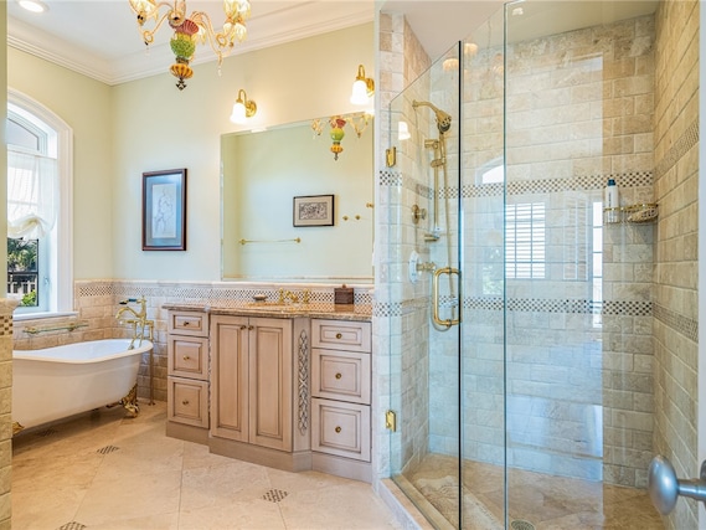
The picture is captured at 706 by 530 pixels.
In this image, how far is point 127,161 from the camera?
393cm

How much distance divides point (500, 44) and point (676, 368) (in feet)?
6.37

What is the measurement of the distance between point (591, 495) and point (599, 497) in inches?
1.6

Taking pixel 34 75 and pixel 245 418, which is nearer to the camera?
pixel 245 418

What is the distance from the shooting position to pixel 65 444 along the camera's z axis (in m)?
2.88

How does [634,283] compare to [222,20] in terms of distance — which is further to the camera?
[222,20]

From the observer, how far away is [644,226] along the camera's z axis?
2251mm

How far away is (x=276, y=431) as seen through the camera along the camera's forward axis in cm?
257

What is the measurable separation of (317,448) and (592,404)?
166 cm

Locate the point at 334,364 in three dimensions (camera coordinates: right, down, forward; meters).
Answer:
(-0.11, 0.61, 2.51)

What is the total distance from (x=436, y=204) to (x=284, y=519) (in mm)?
1898

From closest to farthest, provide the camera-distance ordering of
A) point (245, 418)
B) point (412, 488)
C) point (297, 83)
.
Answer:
point (412, 488), point (245, 418), point (297, 83)

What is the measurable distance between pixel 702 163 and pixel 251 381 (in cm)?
254

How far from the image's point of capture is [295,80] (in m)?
3.19

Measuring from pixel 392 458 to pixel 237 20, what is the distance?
2752mm

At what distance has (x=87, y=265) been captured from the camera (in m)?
3.81

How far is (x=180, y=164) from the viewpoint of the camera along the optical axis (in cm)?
366

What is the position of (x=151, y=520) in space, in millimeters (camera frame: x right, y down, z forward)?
(-997, 1268, 2020)

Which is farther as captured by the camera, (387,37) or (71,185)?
(71,185)

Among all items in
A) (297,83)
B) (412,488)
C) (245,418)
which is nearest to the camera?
(412,488)

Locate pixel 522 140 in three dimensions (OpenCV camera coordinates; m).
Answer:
(1.07, -0.78, 2.56)

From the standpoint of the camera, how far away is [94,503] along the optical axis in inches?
85.3

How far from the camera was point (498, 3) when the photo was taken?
2.30m
